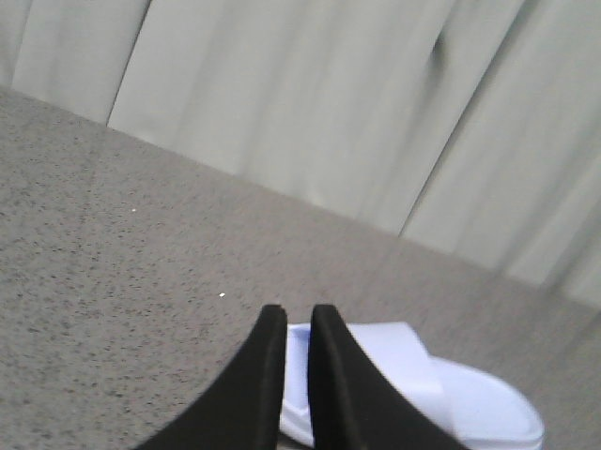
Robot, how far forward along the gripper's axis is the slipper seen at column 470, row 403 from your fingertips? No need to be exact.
Roughly 18 centimeters ahead of the tips.
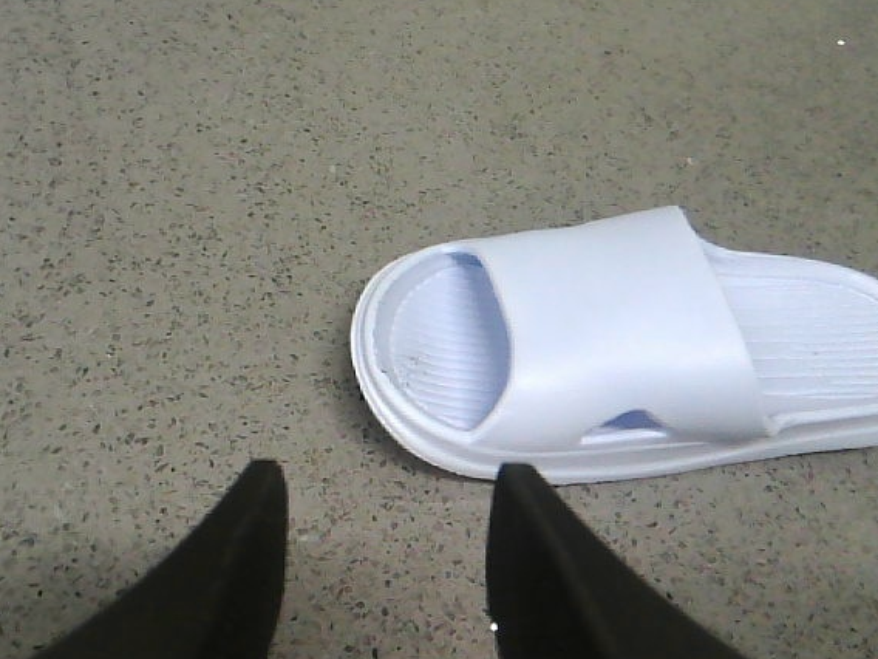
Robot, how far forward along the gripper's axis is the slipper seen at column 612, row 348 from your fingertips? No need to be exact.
Roughly 13 centimeters ahead of the tips.
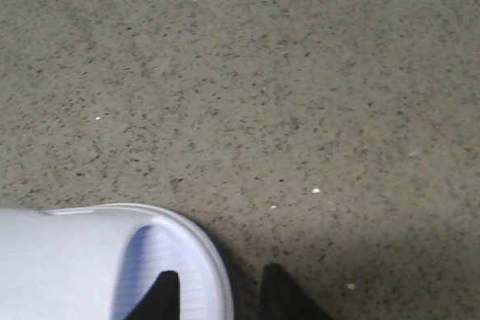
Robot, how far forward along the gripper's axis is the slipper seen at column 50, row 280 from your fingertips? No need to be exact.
Roughly 5 centimeters ahead of the tips.
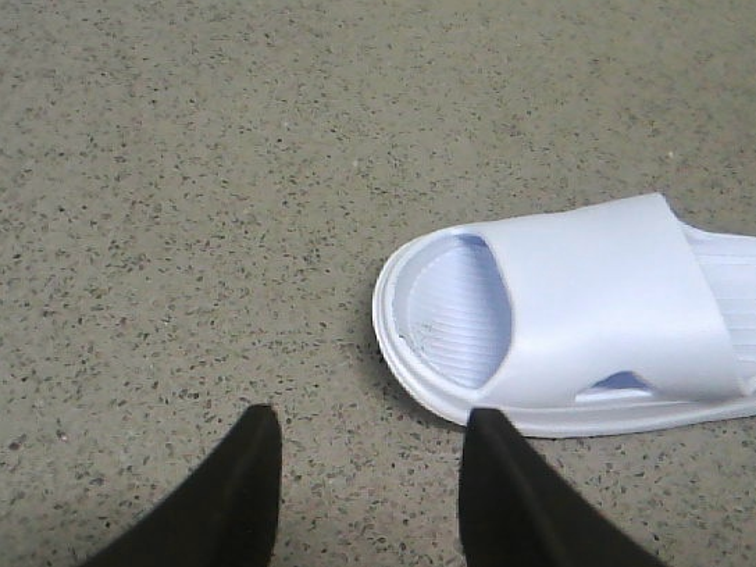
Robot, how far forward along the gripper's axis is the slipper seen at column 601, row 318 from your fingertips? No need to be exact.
Roughly 13 centimeters ahead of the tips.
